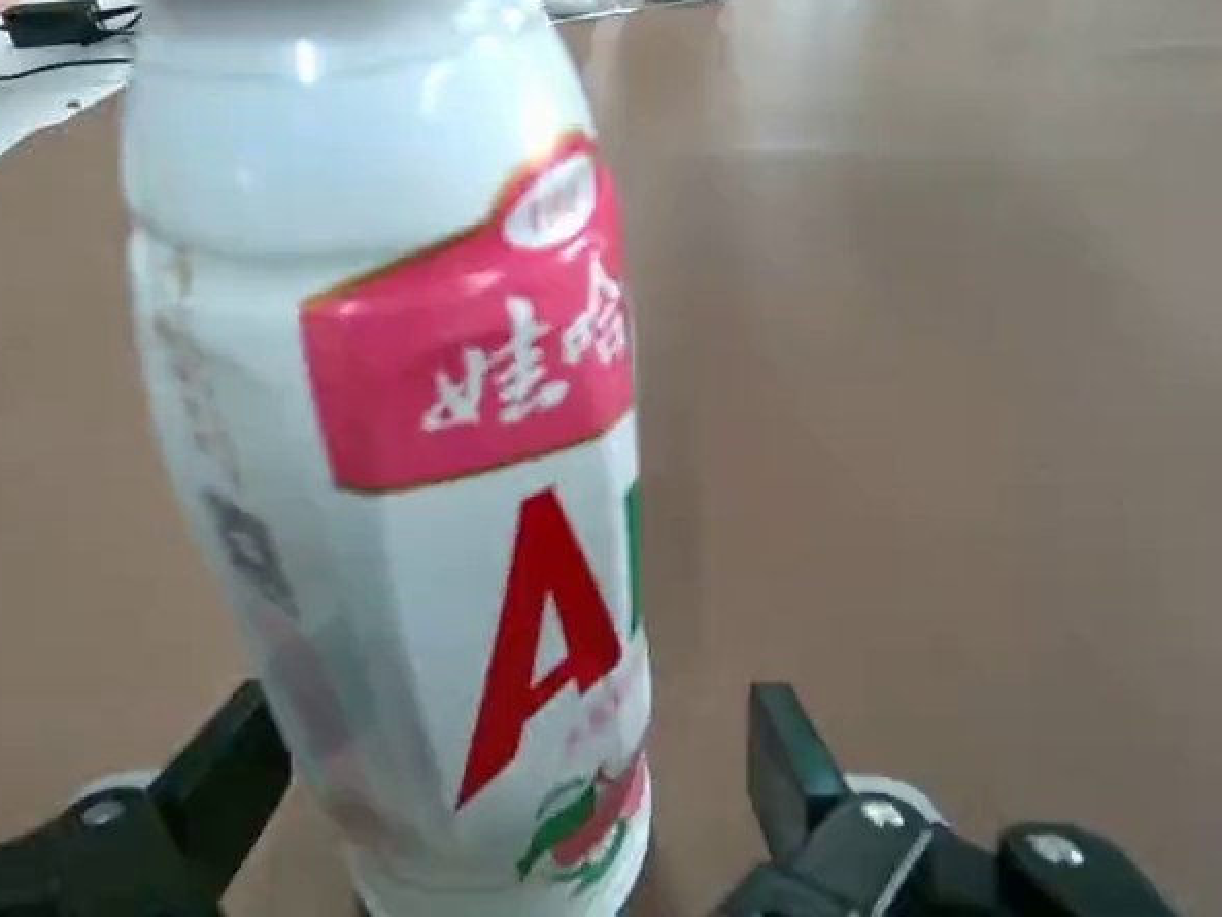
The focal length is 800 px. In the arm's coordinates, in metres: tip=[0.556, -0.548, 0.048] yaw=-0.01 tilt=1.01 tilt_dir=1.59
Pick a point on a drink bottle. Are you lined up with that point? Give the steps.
Drink bottle: at (398, 444)
Going straight down, the gripper lands at: (542, 812)
Gap right in the picture ≈ -0.002 m
Gap up in the picture ≈ -0.033 m, ignoring height (the point only appears above the landing spot because of the viewpoint)
Picture right, in the arm's axes = (cos(yaw), sin(yaw)) = (cos(-0.01), sin(-0.01)) = (1.000, -0.010)
Picture up, in the arm's axes = (-sin(yaw), cos(yaw)) = (0.010, 1.000)
Move = gap right · picture right + gap up · picture up = -0.002 · (1.000, -0.010) + (-0.033) · (0.010, 1.000) = (-0.002, -0.033) m
Target = tip + move = (0.556, -0.548) + (-0.002, -0.033) = (0.554, -0.581) m
Distance to move = √((-0.002)² + (-0.033)²) = 0.033 m
Lined up (within 0.02 m)? 0.033 ≥ 0.02, so no
